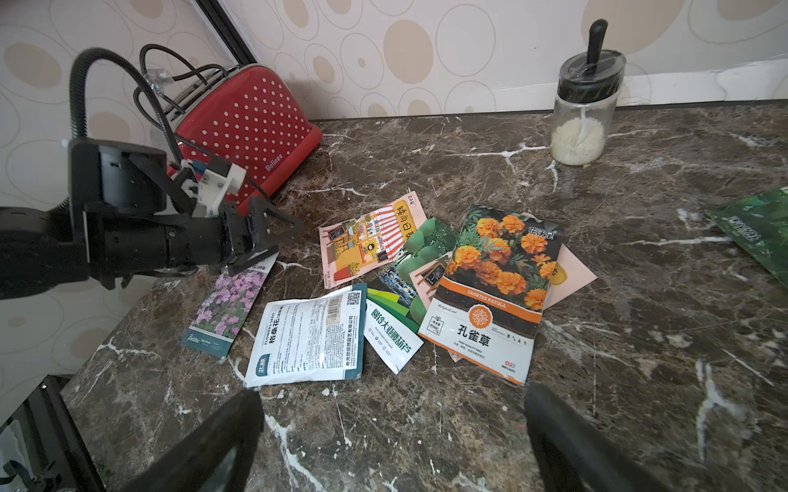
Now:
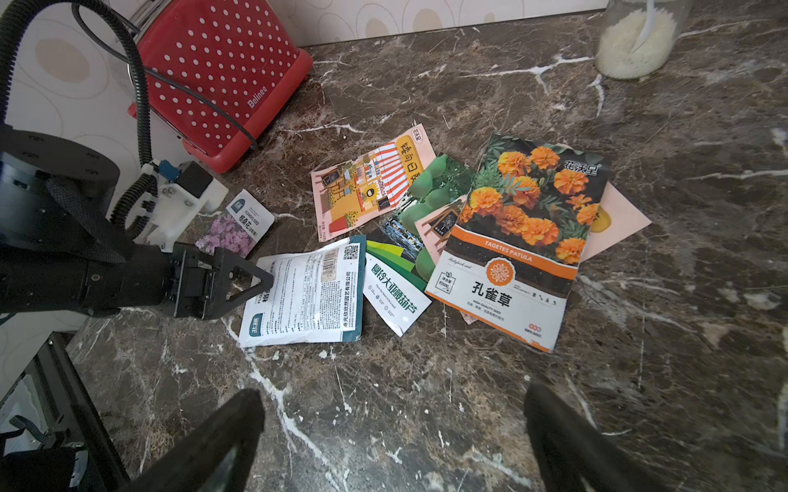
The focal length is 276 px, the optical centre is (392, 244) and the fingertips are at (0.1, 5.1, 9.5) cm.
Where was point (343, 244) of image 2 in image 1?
[346, 291]
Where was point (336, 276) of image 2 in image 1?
[340, 319]
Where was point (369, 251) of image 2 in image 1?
[369, 297]
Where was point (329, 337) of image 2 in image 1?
[332, 375]
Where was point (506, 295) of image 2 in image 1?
[486, 336]
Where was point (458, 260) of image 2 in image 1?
[446, 306]
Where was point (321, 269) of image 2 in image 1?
[326, 314]
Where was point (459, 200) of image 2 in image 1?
[446, 255]
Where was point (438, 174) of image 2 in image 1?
[428, 233]
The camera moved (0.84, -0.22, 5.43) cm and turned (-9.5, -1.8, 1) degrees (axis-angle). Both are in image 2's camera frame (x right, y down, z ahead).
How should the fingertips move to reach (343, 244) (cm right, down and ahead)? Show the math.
Same point in image 1: (346, 291)
Lens distortion: small
Without the rotation = (346, 291) rotated by (9.5, 1.8, -1) degrees = (356, 245)
Disparity in x = 356 - 343 = 13 px
Pixels from centre = 356 - 392 = -36 px
Depth = (focal length * move right - pixels from centre * move ahead) / disparity = (276 * 0.84 - (-36) * 5.43) / 13 = (231.84 - (-195.48)) / 13 = 427.32 / 13 = 32.9 cm
Right of the camera = (x - centre x) * depth / focal length = (343 - 392) * 32.9 / 276 = -5.8 cm
Down from the camera = (y - centre y) * depth / focal length = (244 - 244) * 32.9 / 276 = 0.0 cm
From the fingertips = (right, down, depth) - fingertips = (-5.8, 0.0, 32.9) - (0.1, 5.1, 9.5) = (-5.9, -5.1, 23.4) cm
Between the fingers? no
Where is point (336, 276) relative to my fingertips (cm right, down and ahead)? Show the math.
Same point in image 1: (340, 319)
Lens distortion: small
Without the rotation = (340, 319) rotated by (9.5, 1.8, -1) degrees = (351, 272)
Disparity in x = 351 - 336 = 15 px
Pixels from centre = 351 - 392 = -41 px
Depth = (focal length * move right - pixels from centre * move ahead) / disparity = (276 * 0.84 - (-41) * 5.43) / 15 = (231.84 - (-222.63)) / 15 = 454.47 / 15 = 30.3 cm
Right of the camera: about -6.2 cm
Down from the camera: about 3.2 cm
From the fingertips = (right, down, depth) - fingertips = (-6.2, 3.2, 30.3) - (0.1, 5.1, 9.5) = (-6.3, -1.9, 20.8) cm
Between the fingers? no
